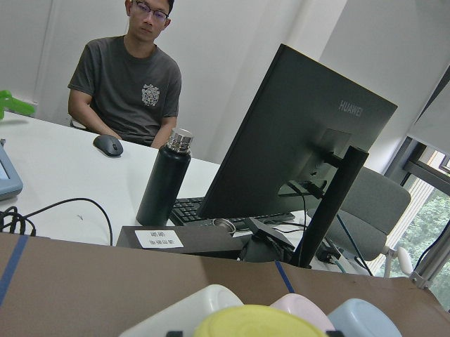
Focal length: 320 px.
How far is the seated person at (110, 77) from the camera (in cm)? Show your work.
Real span ≈ 48.4 cm
Opposite edges: (72, 77), (181, 77)
Span in the image = 181 - 72 = 109 px
Distance from the camera = focal length · real span / span in the image = 320 · 48.4 / 109 = 142.1 cm
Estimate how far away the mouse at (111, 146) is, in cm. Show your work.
Real span ≈ 9.6 cm
Opposite edges: (97, 136), (121, 154)
Span in the image = √((121 - 97)² + (154 - 136)²) = 30 px
Distance from the camera = focal length · real span / span in the image = 320 · 9.6 / 30 = 102.4 cm
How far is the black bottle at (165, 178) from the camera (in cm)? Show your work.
Real span ≈ 6.8 cm
Opposite edges: (151, 173), (181, 184)
Span in the image = √((181 - 151)² + (184 - 173)²) = 32 px
Distance from the camera = focal length · real span / span in the image = 320 · 6.8 / 32 = 68.0 cm
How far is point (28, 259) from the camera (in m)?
0.39
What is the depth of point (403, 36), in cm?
188.1
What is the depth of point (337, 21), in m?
1.72
